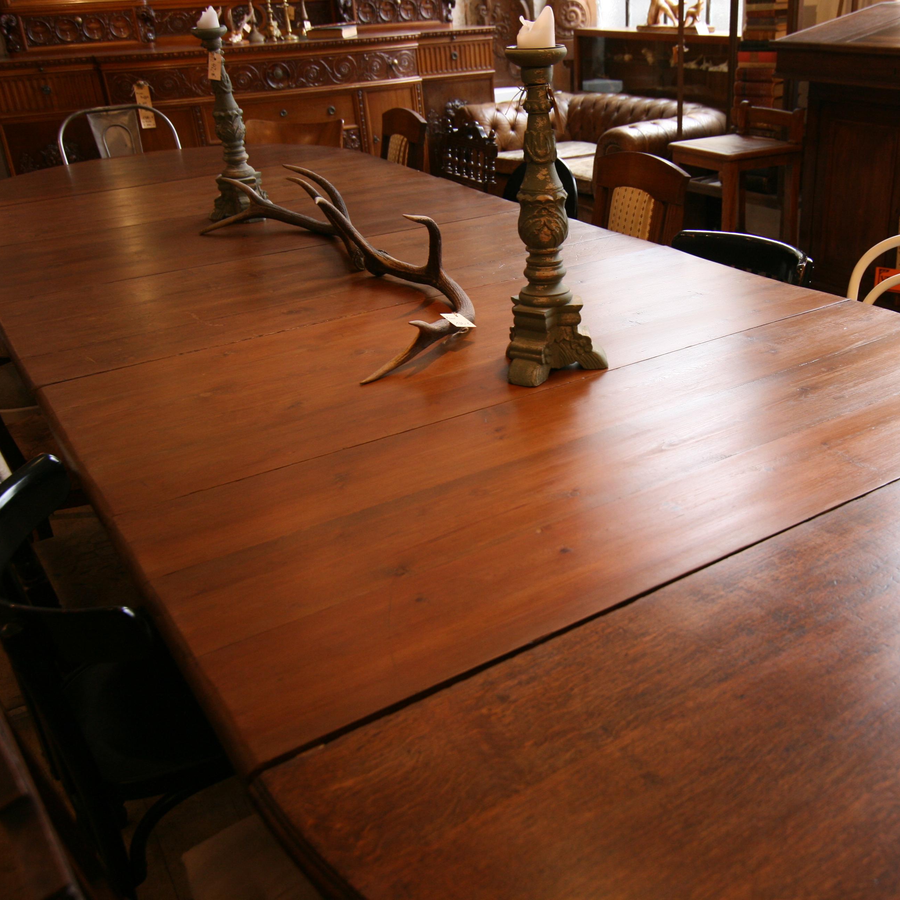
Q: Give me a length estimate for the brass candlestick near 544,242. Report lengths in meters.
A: 0.49 metres
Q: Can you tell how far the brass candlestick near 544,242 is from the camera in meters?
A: 1.71 metres
